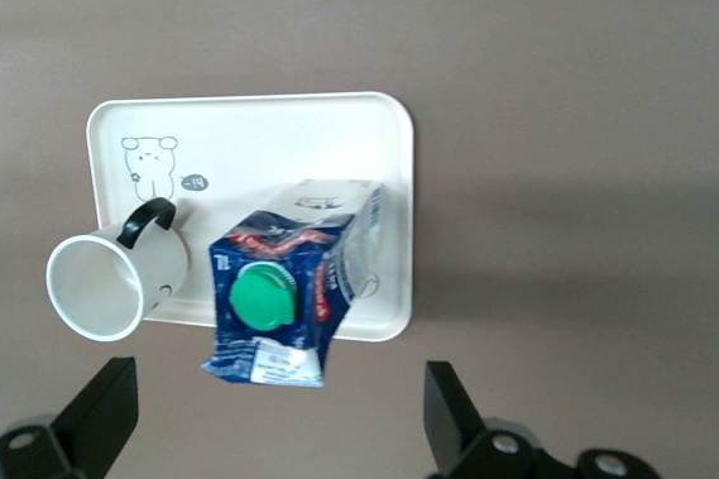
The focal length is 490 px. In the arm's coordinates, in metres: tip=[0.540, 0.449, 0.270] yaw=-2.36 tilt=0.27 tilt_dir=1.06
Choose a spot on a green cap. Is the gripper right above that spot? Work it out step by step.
Green cap: pixel (262, 291)
Spot straight below the gripper: (378, 214)
Offset right in the picture ~ -0.035 m
Offset up in the picture ~ -0.002 m
Picture right, in the arm's axes = (cos(yaw), sin(yaw)) = (cos(-2.36), sin(-2.36)) = (-0.710, -0.704)
Picture up, in the arm's axes = (-sin(yaw), cos(yaw)) = (0.704, -0.710)
Move = offset right * picture right + offset up * picture up = -0.035 * (-0.710, -0.704) + (-0.002) * (0.704, -0.710) = (0.023, 0.026) m
Target = tip + move = (0.540, 0.449) + (0.023, 0.026) = (0.563, 0.475) m
Distance to move = sqrt(0.023**2 + 0.026**2) = 0.035 m
Lined up (within 0.02 m)? 0.035 >= 0.02, so no
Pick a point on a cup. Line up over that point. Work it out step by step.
Cup: pixel (108, 276)
Spot straight below the gripper: (378, 214)
Offset right in the picture ~ -0.262 m
Offset up in the picture ~ -0.074 m
Picture right, in the arm's axes = (cos(yaw), sin(yaw)) = (cos(-2.36), sin(-2.36)) = (-0.710, -0.704)
Picture up, in the arm's axes = (-sin(yaw), cos(yaw)) = (0.704, -0.710)
Move = offset right * picture right + offset up * picture up = -0.262 * (-0.710, -0.704) + (-0.074) * (0.704, -0.710) = (0.134, 0.237) m
Target = tip + move = (0.540, 0.449) + (0.134, 0.237) = (0.674, 0.686) m
Distance to move = sqrt(0.134**2 + 0.237**2) = 0.272 m
Lined up already (within 0.02 m)? 0.272 >= 0.02, so no
